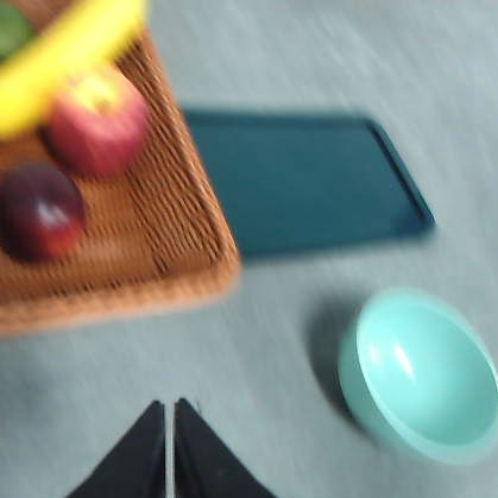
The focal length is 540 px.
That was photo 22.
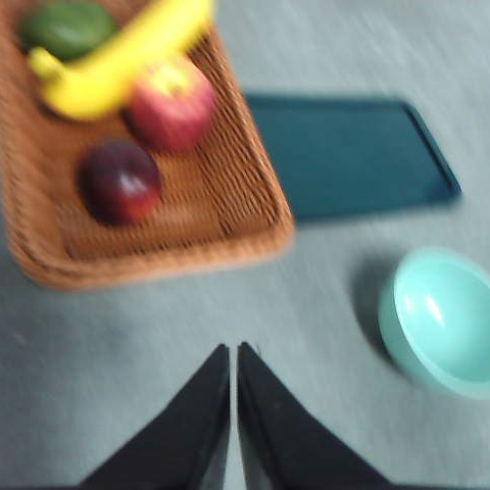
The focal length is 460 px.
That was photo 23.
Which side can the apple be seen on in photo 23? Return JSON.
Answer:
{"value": "left"}
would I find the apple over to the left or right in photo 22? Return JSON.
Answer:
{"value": "left"}
